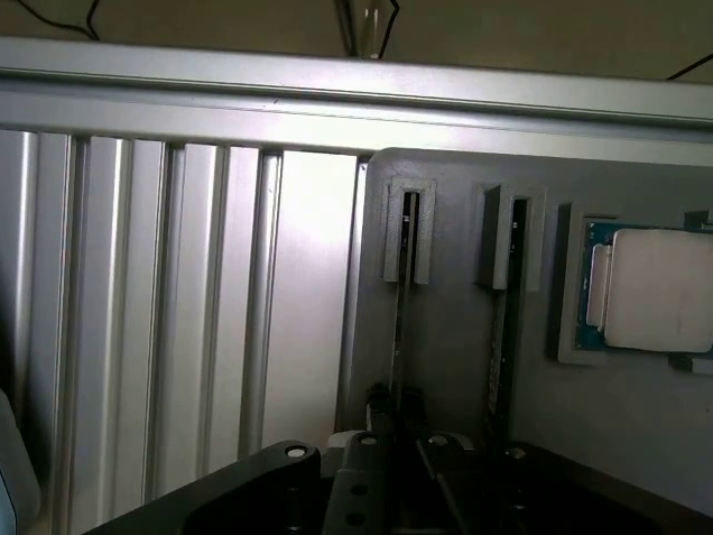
Prompt: I'm checking: pixel x=147, y=83 further than 0.1 meters from the camera? Answer yes or no.
Response: yes

Prompt: Let me know the depth of the ram at x=400, y=323. (in m)
Response: 0.165 meters

Prompt: Depth of the silver processor at x=663, y=291 from the viewer in m?
Response: 0.153 meters

Prompt: Give the depth of pixel x=231, y=44 relative to the camera. (in m)
Response: 1.009 meters

Prompt: i need the depth for pixel x=75, y=236
(in m)
Response: 0.182 meters

Prompt: What's the distance from my viewpoint to pixel x=119, y=303 in m?
Response: 0.181 meters

Prompt: What's the camera depth reading for pixel x=493, y=73 in m?
Response: 0.172 meters

